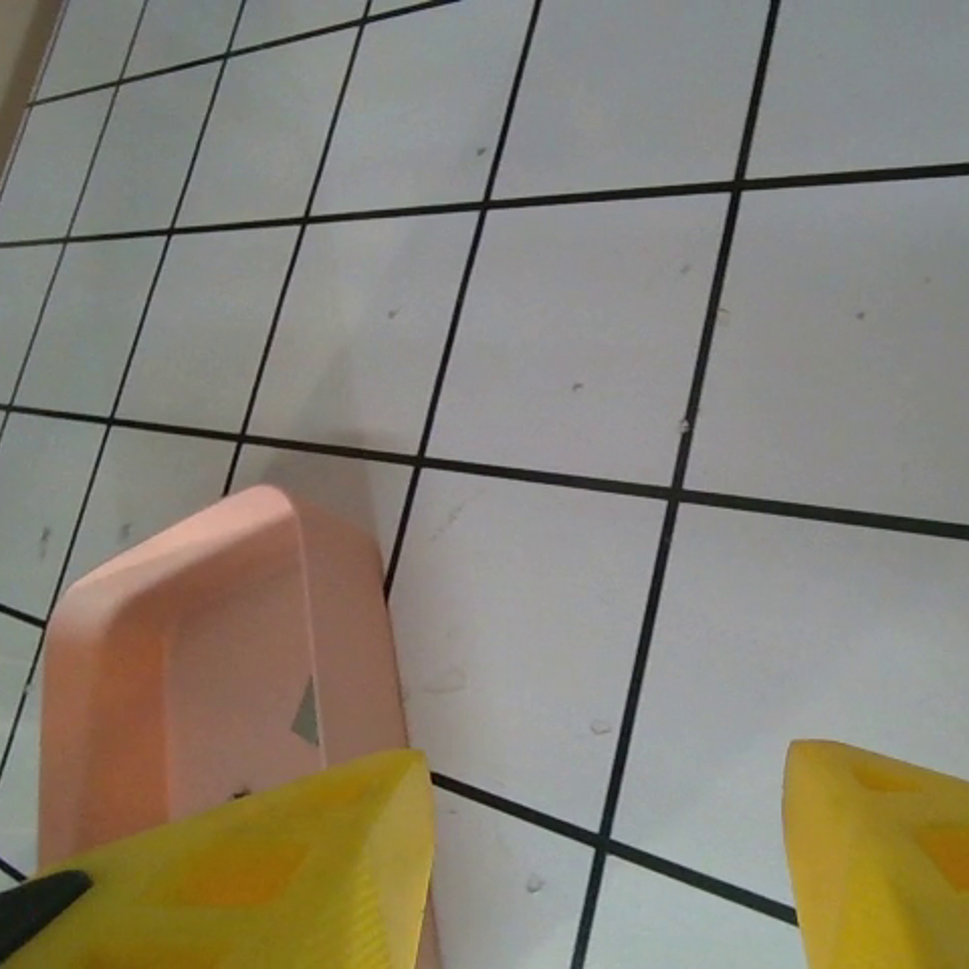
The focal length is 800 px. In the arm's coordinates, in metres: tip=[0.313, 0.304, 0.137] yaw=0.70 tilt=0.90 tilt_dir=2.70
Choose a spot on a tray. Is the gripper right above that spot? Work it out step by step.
Tray: pixel (204, 608)
Going straight down, the gripper lands at: (837, 770)
Gap right in the image ≈ -0.238 m
Gap up in the image ≈ 0.063 m
Image right, in the arm's axes = (cos(yaw), sin(yaw)) = (cos(0.70), sin(0.70)) = (0.765, 0.644)
Image up, in the arm's axes = (-sin(yaw), cos(yaw)) = (-0.644, 0.765)
Move = gap right × image right + gap up × image up = -0.238 × (0.765, 0.644) + 0.063 × (-0.644, 0.765) = (-0.223, -0.105) m
Target = tip + move = (0.313, 0.304) + (-0.223, -0.105) = (0.090, 0.199) m
Length of the move = √((-0.223)² + (-0.105)²) = 0.246 m
Lined up (within 0.02 m)? 0.246 ≥ 0.02, so no
